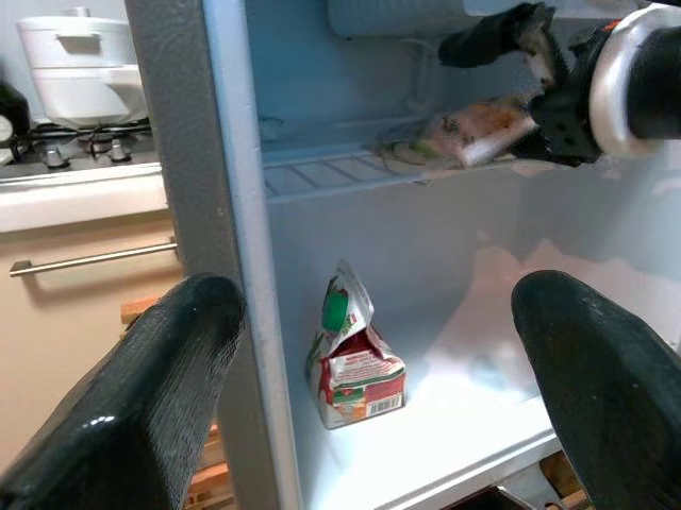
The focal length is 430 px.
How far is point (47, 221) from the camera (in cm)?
51.2
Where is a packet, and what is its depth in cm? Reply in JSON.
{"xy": [353, 371], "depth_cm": 32.3}
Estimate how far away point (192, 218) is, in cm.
16.8
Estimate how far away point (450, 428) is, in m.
0.322
